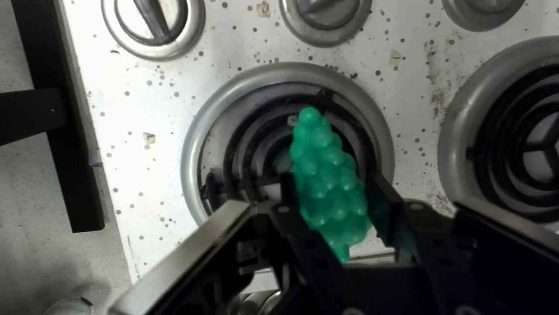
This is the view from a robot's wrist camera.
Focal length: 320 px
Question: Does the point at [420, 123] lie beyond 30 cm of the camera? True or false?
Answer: False.

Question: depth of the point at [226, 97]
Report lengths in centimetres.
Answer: Its depth is about 19.1 cm.

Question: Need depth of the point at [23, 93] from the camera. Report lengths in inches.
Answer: The point at [23, 93] sits about 22.6 in away.

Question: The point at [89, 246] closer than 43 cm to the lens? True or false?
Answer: False.

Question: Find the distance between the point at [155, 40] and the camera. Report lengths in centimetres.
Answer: It's about 17.9 cm away.

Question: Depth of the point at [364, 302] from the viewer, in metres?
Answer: About 0.073 m from the camera.

